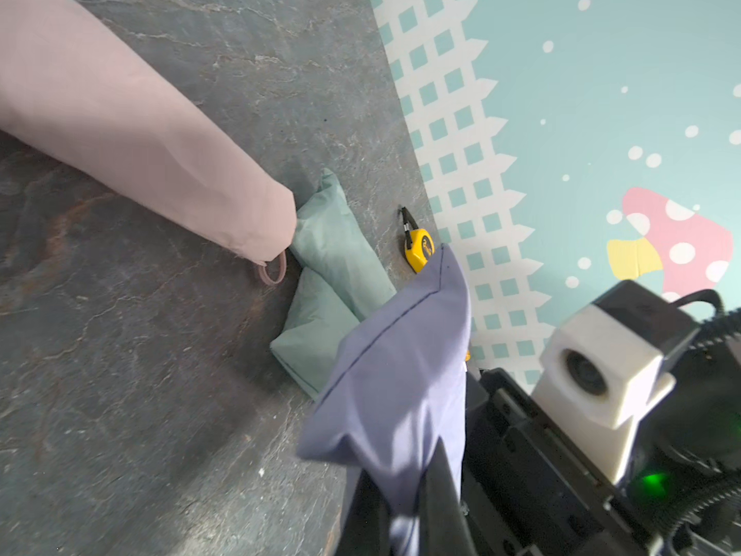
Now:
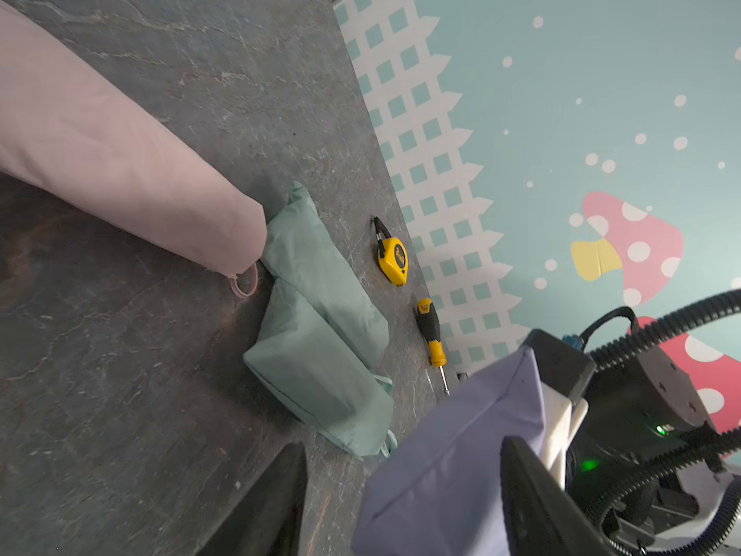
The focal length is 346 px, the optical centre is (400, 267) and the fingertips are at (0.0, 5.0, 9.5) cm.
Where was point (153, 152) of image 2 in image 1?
[185, 133]
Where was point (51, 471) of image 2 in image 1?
[84, 450]
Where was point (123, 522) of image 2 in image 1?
[151, 503]
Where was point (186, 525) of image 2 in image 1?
[212, 509]
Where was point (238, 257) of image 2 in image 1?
[267, 243]
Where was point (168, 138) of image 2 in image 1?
[199, 118]
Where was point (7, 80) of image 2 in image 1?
[45, 56]
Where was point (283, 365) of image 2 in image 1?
[309, 355]
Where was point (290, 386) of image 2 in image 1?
[315, 376]
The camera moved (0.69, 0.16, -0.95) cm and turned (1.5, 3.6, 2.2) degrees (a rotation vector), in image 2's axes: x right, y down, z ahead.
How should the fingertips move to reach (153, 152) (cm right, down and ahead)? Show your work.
Match in image 1: (185, 133)
Lens distortion: small
With the camera's turn undone = (185, 133) rotated by (-1.5, -3.6, -2.2) degrees = (151, 147)
Shift in y = 147 - 152 = -5 px, too small to triangulate
Depth by eye ≈ 19.0 cm
Right of the camera ≈ -13.6 cm
Down from the camera ≈ -5.9 cm
Offset = (right, down, depth) - fingertips = (-13.6, -5.9, 19.0) - (0.0, 5.0, 9.5) = (-13.6, -10.9, 9.5) cm
Is that point where the fingertips would close? no
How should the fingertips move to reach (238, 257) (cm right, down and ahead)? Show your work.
Match in image 1: (267, 243)
Lens distortion: small
With the camera's turn undone = (267, 243) rotated by (-1.5, -3.6, -2.2) degrees = (241, 257)
Shift in x = 241 - 238 = 3 px, too small to triangulate
Depth by eye ≈ 23.1 cm
Right of the camera = (x - centre x) * depth / focal length = (238 - 400) * 23.1 / 346 = -10.8 cm
Down from the camera = (y - centre y) * depth / focal length = (257 - 267) * 23.1 / 346 = -0.7 cm
Offset = (right, down, depth) - fingertips = (-10.8, -0.7, 23.1) - (0.0, 5.0, 9.5) = (-10.8, -5.7, 13.6) cm
Is that point where the fingertips would close? no
